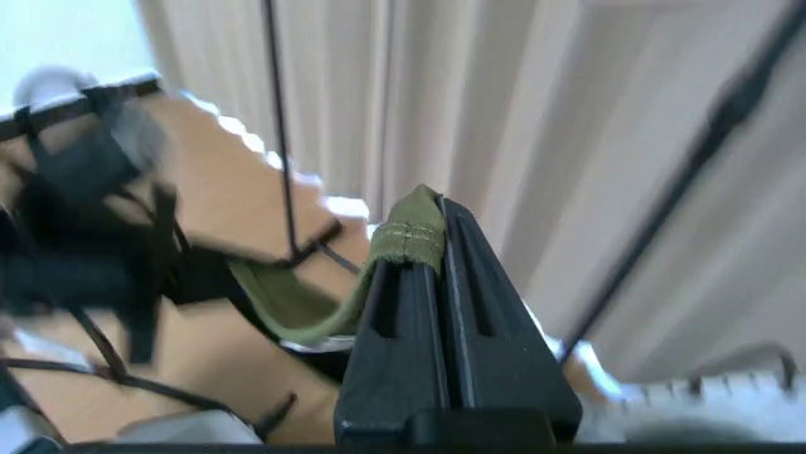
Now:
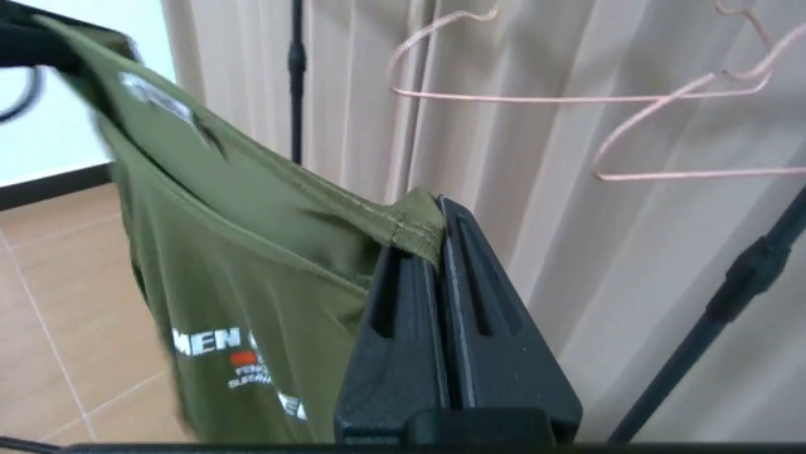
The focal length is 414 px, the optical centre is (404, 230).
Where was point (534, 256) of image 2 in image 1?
[520, 145]
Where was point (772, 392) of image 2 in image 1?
[743, 253]
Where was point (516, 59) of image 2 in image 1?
out of view
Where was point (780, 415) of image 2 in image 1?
[747, 273]
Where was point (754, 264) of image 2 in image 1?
[736, 93]
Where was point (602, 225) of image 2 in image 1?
[588, 102]
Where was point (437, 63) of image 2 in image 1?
out of view
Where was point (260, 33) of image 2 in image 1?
out of view
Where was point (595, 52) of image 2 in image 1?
out of view
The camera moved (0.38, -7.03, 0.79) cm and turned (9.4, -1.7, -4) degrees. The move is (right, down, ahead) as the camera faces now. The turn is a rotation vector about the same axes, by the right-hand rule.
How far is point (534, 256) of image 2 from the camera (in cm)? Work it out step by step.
Same point in image 1: (520, 145)
Lens distortion: small
Without the rotation = (520, 145) rotated by (-9.4, 1.7, 4) degrees = (534, 222)
Shift in y = 222 - 256 = -34 px
Pixels from centre = 222 - 230 = -8 px
Depth = (focal length * move down - pixels from centre * move ahead) / shift = (414 * (-7.03) - (-8) * 0.79) / (-34) = (-2910.42 - (-6.32)) / (-34) = -2904.1 / (-34) = 85.4 cm
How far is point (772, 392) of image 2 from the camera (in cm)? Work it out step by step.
Same point in image 1: (743, 253)
Lens distortion: small
Without the rotation = (743, 253) rotated by (-9.4, 1.7, 4) degrees = (769, 350)
Shift in y = 350 - 392 = -42 px
Pixels from centre = 350 - 230 = 120 px
Depth = (focal length * move down - pixels from centre * move ahead) / shift = (414 * (-7.03) - 120 * 0.79) / (-42) = (-2910.42 - 94.8) / (-42) = -3005.22 / (-42) = 71.6 cm
